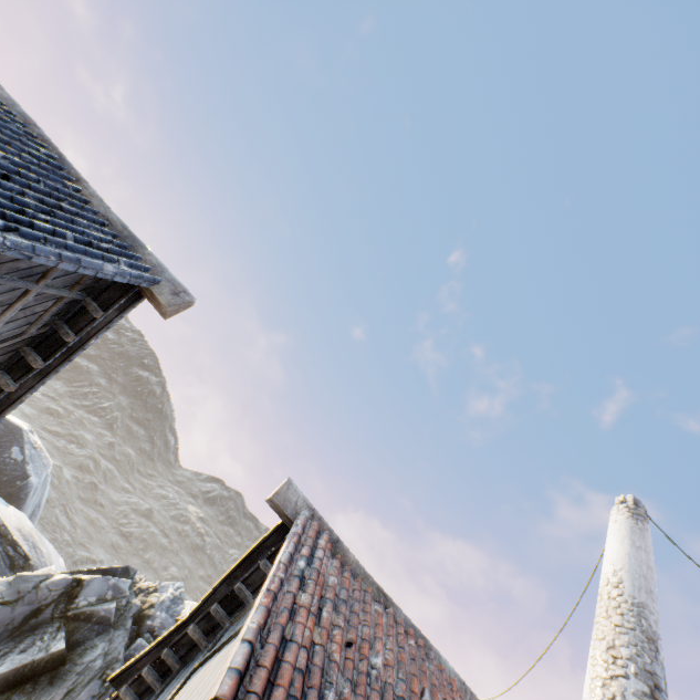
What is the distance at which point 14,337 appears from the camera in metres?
3.98

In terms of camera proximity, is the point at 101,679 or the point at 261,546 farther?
the point at 101,679

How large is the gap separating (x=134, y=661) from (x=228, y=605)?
4.62ft

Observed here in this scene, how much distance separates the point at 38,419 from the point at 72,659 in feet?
195

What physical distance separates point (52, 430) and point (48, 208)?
65424 millimetres

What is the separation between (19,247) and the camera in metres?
2.72

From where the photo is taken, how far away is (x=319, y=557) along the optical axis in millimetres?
4038

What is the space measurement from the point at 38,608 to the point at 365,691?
9392 millimetres

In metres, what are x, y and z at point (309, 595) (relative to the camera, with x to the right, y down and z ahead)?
(-0.40, 2.39, 3.43)

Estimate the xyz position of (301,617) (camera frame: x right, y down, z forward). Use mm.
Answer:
(-437, 2391, 3145)

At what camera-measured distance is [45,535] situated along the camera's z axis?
31.7 meters

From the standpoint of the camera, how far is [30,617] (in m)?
8.09

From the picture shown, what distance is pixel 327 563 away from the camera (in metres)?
4.22

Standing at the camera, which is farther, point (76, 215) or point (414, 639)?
point (414, 639)

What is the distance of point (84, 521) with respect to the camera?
42.6 m

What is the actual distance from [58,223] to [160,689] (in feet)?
17.8

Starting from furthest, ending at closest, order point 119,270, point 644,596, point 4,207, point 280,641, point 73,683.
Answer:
point 73,683
point 644,596
point 119,270
point 4,207
point 280,641

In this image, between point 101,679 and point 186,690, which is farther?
point 101,679

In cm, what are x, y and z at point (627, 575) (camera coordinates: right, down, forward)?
(560, 456, 711)

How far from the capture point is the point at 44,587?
8.49m

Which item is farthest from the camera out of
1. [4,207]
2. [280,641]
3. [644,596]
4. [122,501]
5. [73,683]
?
[122,501]

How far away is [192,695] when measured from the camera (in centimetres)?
354

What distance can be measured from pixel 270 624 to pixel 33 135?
6.11 metres
